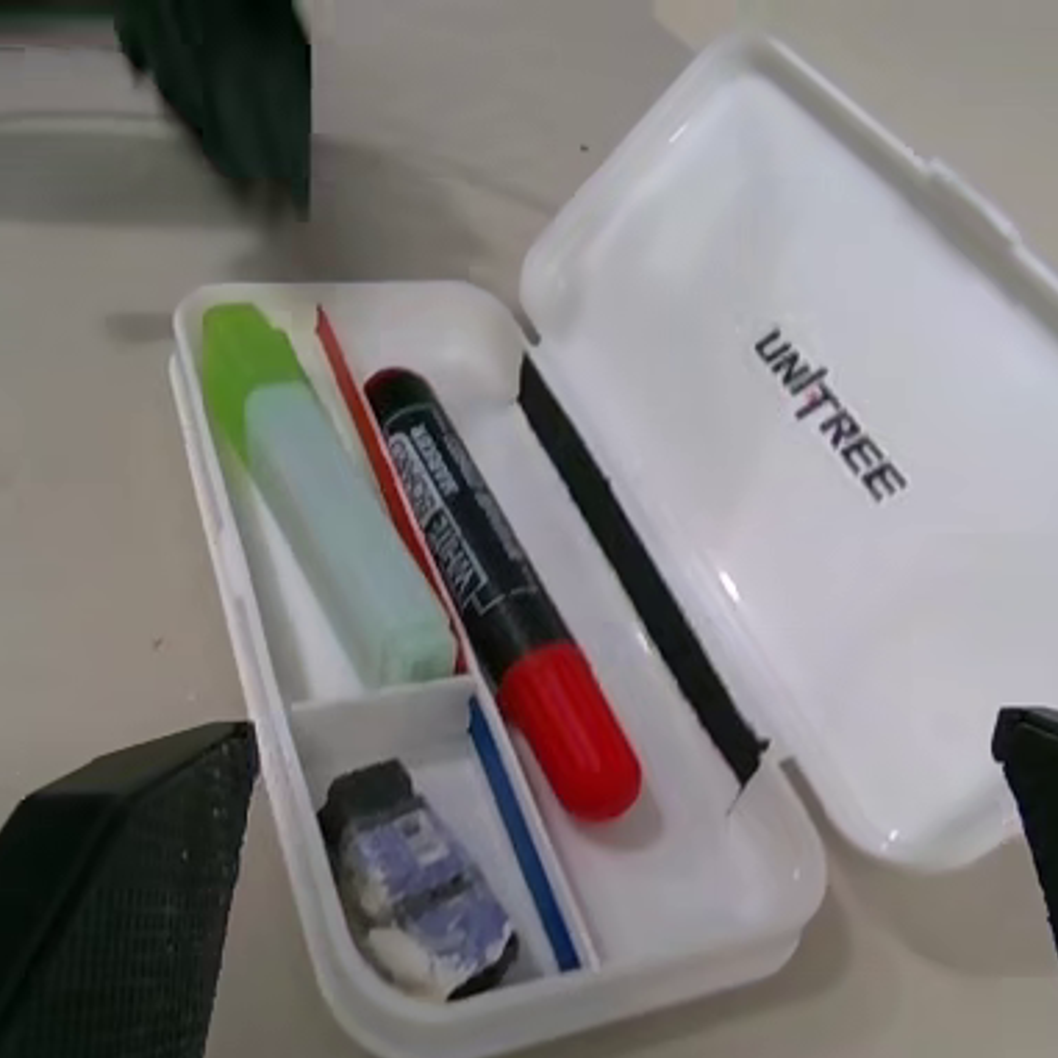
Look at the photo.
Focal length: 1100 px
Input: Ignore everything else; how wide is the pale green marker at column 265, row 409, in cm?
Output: 2cm
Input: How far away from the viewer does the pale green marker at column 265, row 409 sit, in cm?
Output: 23cm
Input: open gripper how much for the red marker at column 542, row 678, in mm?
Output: 16mm
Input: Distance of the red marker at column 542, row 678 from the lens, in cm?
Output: 20cm
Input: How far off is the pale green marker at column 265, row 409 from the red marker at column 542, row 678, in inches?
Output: 3in
